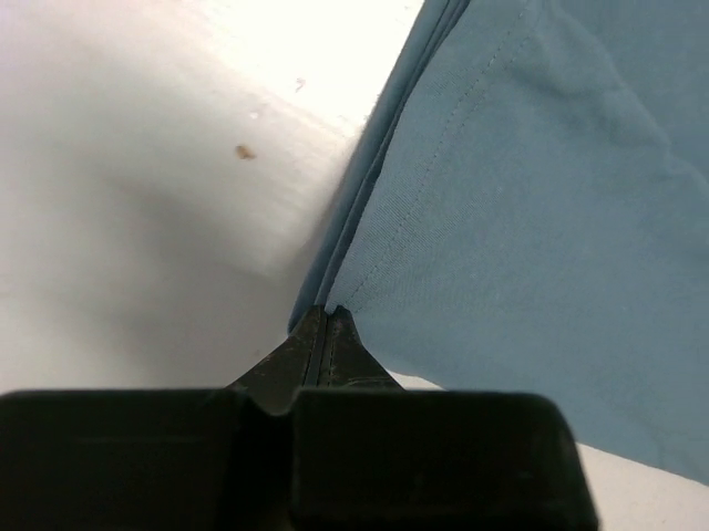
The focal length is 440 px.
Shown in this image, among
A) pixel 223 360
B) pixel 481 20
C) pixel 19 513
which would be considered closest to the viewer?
pixel 19 513

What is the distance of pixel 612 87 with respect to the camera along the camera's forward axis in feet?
0.536

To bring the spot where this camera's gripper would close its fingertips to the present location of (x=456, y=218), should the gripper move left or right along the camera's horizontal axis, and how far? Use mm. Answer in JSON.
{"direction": "right", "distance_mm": 49}

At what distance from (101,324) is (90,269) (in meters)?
0.022

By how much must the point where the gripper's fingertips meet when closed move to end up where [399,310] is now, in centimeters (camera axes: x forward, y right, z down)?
(2.6, 2.7, 0.0)

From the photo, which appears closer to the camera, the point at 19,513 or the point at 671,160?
the point at 19,513

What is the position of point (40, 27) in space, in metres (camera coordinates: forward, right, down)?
(0.128, -0.091, -0.072)

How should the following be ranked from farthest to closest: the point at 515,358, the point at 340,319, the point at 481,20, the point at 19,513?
the point at 515,358 > the point at 481,20 > the point at 340,319 > the point at 19,513

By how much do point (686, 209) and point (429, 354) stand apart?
128 millimetres

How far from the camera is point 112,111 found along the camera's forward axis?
0.139 m

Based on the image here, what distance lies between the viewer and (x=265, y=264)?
0.166 m

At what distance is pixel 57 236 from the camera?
148mm

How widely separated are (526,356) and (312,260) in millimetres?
112

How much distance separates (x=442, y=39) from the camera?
0.151m

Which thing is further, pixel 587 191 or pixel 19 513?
pixel 587 191

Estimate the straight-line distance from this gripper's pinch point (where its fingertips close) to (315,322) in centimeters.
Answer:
2.5

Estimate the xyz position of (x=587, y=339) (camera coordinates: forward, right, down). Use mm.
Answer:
(206, 115, 33)

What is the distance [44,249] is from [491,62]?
0.171m

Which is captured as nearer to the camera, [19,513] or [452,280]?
[19,513]

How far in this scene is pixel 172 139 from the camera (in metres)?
0.145

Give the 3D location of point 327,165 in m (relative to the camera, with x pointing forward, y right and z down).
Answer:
(0.157, -0.007, -0.038)

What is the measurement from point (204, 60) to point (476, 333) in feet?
0.490

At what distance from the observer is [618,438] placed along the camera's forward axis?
233 millimetres

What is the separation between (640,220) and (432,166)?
0.330ft

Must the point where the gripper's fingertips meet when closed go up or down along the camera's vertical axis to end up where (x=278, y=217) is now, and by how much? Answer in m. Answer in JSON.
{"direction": "up", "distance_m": 0.036}

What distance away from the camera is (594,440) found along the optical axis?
0.231m

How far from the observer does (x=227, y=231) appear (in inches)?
6.25
